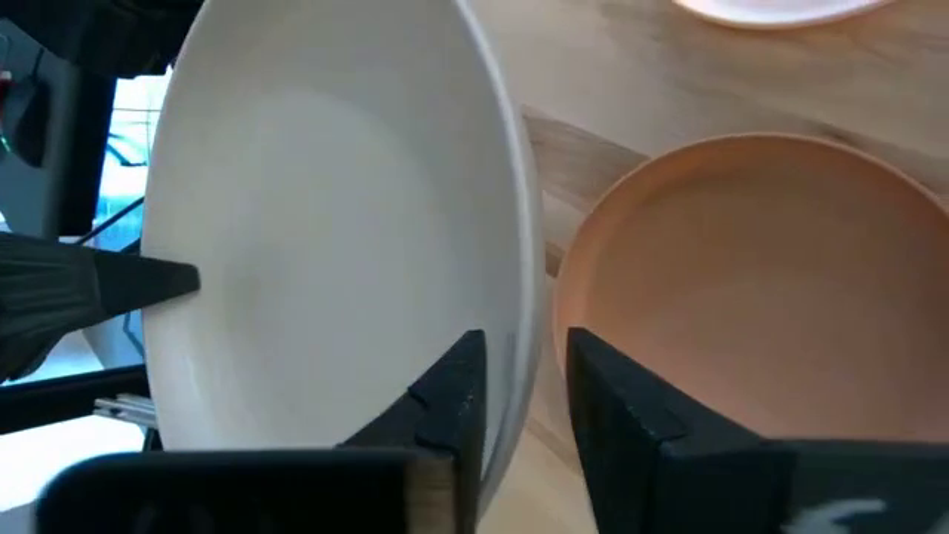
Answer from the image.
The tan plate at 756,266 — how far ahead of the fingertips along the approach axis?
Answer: 0.129 meters along the approach axis.
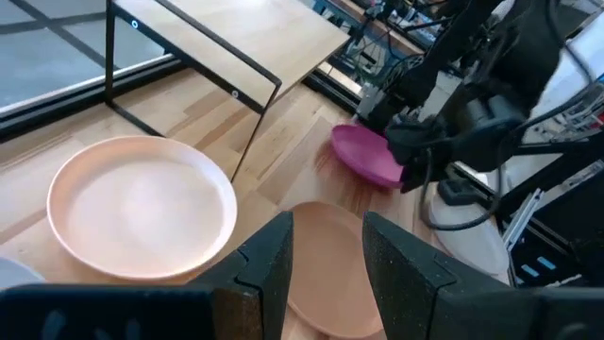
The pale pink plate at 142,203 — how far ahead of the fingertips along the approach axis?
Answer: 0.216 meters along the approach axis.
